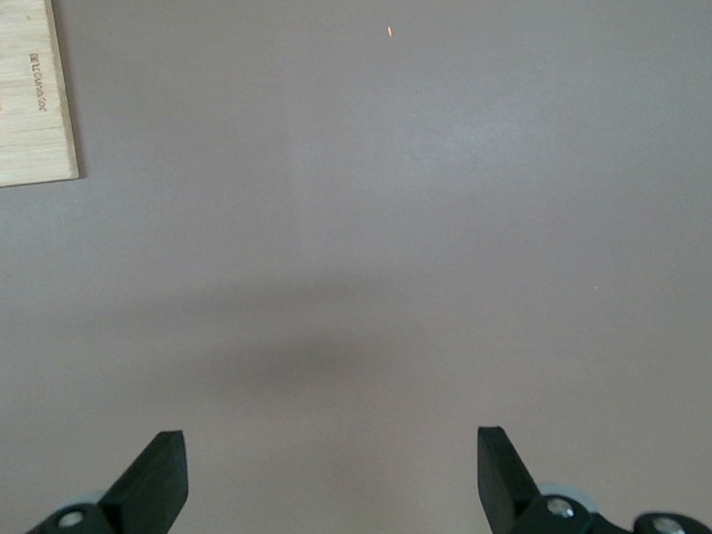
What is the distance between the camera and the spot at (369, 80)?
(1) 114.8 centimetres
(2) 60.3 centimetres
2
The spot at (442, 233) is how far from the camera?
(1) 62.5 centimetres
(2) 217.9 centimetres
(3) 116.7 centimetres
1
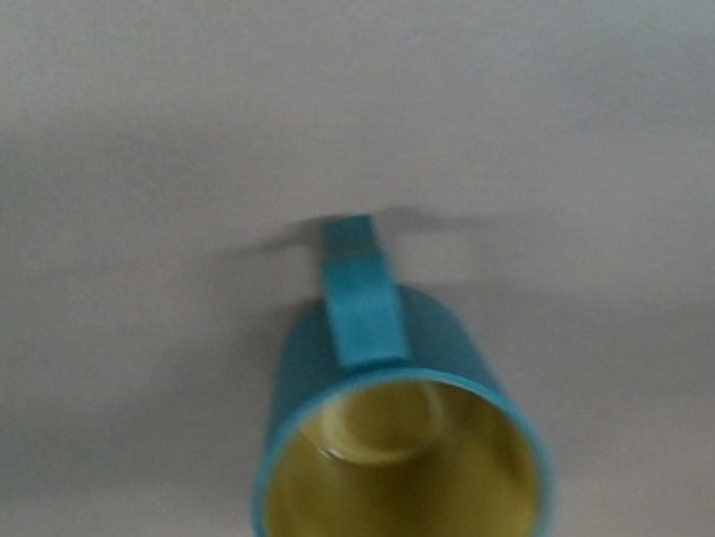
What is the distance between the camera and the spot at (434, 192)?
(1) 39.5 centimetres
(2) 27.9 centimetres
2
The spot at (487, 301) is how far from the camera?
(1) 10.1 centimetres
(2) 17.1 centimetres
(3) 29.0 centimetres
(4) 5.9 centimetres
3
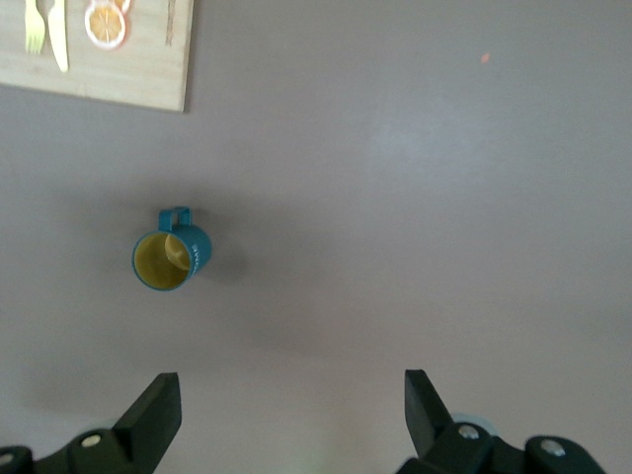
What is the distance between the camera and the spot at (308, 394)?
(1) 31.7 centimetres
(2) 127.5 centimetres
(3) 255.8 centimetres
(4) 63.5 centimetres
4
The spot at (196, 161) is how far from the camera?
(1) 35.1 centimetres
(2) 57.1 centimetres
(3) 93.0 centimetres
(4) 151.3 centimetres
2
